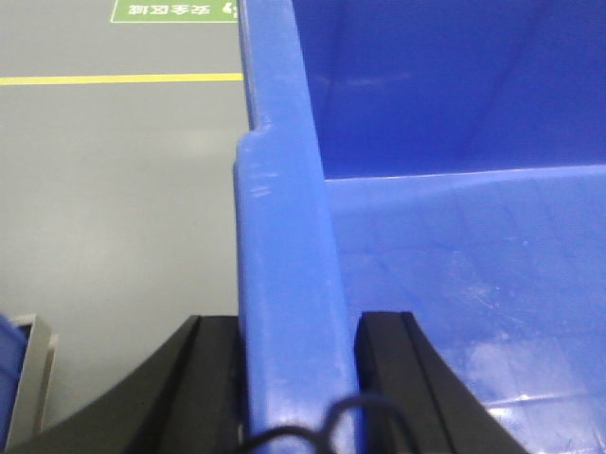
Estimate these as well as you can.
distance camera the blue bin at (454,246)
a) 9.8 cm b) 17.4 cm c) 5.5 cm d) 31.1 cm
d
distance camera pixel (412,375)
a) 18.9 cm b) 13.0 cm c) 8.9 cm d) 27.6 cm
c
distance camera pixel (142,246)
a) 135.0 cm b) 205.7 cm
a
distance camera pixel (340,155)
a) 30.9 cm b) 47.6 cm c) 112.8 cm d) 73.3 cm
a
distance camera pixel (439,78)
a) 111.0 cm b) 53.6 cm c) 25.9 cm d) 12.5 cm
c
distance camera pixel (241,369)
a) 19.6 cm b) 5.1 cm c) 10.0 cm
c
